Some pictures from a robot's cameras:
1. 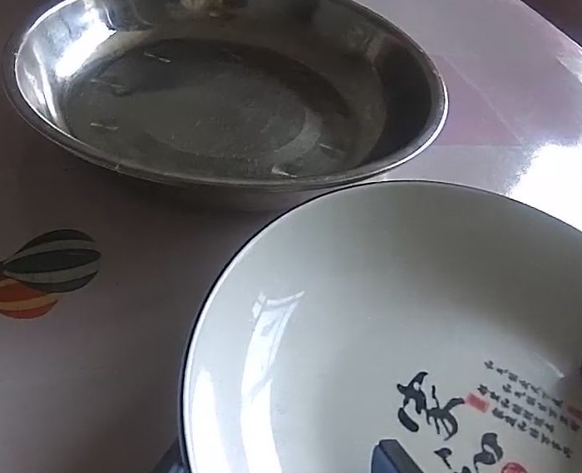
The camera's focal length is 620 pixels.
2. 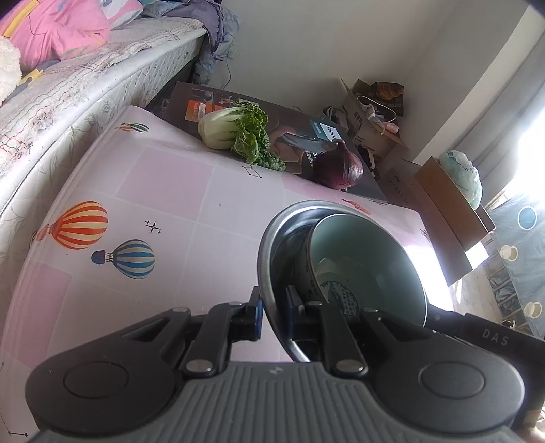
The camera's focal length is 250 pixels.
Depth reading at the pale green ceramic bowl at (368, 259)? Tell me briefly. Approximately 20.9 cm.
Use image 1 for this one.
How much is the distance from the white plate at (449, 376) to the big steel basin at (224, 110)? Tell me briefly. I get 16.7 cm.
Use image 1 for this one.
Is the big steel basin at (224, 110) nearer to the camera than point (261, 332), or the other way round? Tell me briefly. Going with point (261, 332).
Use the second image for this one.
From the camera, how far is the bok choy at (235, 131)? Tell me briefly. It's 40.7 cm away.
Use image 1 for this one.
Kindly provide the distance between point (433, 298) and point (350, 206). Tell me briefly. Looks like 4.3 cm.
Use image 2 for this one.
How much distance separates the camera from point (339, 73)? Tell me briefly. Its depth is about 141.7 cm.
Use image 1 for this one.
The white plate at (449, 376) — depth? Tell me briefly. About 19.3 cm from the camera.
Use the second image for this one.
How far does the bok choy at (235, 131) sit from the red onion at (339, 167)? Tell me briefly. It's about 20.4 cm.
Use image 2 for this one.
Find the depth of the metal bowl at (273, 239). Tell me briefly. Approximately 15.5 cm.
